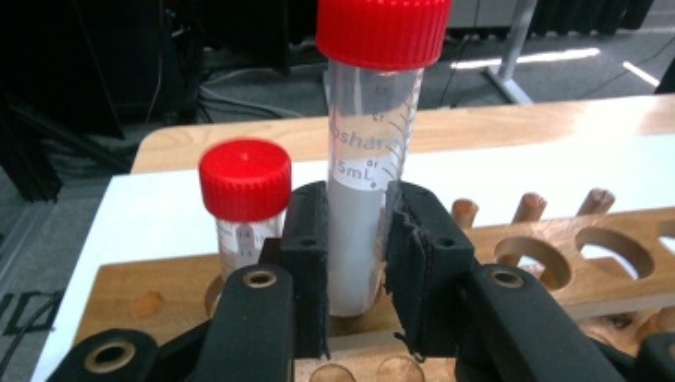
In this picture, how far from the camera is the seated tube located at 246,203?
[A] 7.8 cm
[B] 13.1 cm
Answer: A
I'd like the distance from the camera to the point at 163,213.
[A] 26.1 cm
[B] 53.6 cm
[C] 12.7 cm
[D] 110.2 cm
Answer: A
Distance, the red-capped centrifuge tube located at 369,157 to the seated tube located at 246,203 in centimetres?
Answer: 2.6 cm
Of the red-capped centrifuge tube located at 369,157 and the point at 104,15, which sits deeper in the scene?
[A] the point at 104,15
[B] the red-capped centrifuge tube located at 369,157
Answer: A
Range to the point at 131,78?
[A] 175.8 cm
[B] 252.4 cm
[C] 122.5 cm
Answer: C
